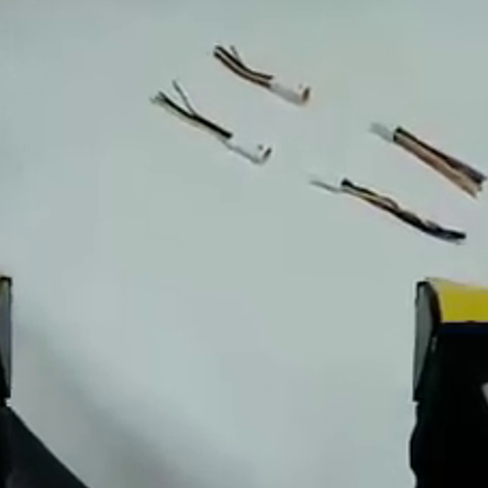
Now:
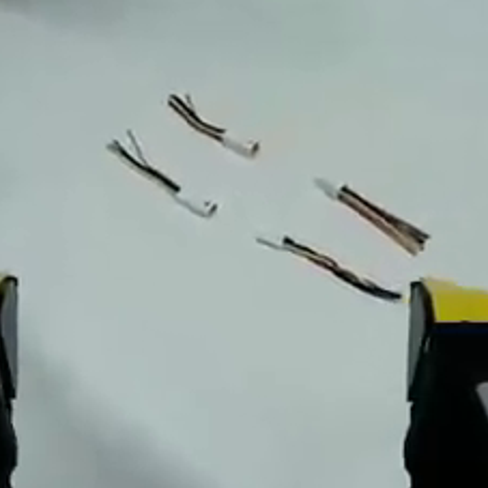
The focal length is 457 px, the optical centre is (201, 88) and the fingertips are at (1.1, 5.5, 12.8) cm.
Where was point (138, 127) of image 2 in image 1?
[184, 78]
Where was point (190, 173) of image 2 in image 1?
[240, 119]
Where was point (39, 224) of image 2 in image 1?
[83, 179]
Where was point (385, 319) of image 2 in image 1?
[449, 260]
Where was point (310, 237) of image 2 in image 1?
[368, 179]
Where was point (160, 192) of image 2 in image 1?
[210, 139]
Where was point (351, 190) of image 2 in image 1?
[406, 131]
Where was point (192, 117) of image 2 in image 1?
[239, 66]
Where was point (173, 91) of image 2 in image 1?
[218, 43]
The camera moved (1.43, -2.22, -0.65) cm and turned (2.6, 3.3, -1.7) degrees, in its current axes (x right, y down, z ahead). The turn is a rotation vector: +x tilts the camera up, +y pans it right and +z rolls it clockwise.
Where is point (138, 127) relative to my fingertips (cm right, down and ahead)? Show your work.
Match in image 1: (184, 78)
Lens distortion: small
With the camera's turn undone = (184, 78) rotated by (-2.6, -3.3, 1.7) degrees = (158, 98)
Disparity in y = 98 - 127 = -29 px
Pixels from centre = 98 - 88 = 10 px
Depth = (focal length * move down - pixels from centre * move ahead) / disparity = (457 * (-2.22) - 10 * (-0.65)) / (-29) = (-1014.54 - (-6.5)) / (-29) = -1008.04 / (-29) = 34.8 cm
Right of the camera = (x - centre x) * depth / focal length = (138 - 201) * 34.8 / 457 = -4.8 cm
Down from the camera = (y - centre y) * depth / focal length = (127 - 88) * 34.8 / 457 = 3.0 cm
From the fingertips = (right, down, depth) - fingertips = (-4.8, 3.0, 34.8) - (1.1, 5.5, 12.8) = (-5.9, -2.5, 22.0) cm
Between the fingers? no
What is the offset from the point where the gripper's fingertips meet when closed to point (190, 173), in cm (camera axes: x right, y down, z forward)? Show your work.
Match in image 1: (240, 119)
Lens distortion: small
With the camera's turn undone = (240, 119) rotated by (-2.6, -3.3, 1.7) degrees = (212, 141)
Disparity in y = 141 - 173 = -32 px
Pixels from centre = 141 - 88 = 53 px
Depth = (focal length * move down - pixels from centre * move ahead) / disparity = (457 * (-2.22) - 53 * (-0.65)) / (-32) = (-1014.54 - (-34.45)) / (-32) = -980.09 / (-32) = 30.6 cm
Right of the camera = (x - centre x) * depth / focal length = (190 - 201) * 30.6 / 457 = -0.7 cm
Down from the camera = (y - centre y) * depth / focal length = (173 - 88) * 30.6 / 457 = 5.7 cm
From the fingertips = (right, down, depth) - fingertips = (-0.7, 5.7, 30.6) - (1.1, 5.5, 12.8) = (-1.8, 0.2, 17.8) cm
Between the fingers? no
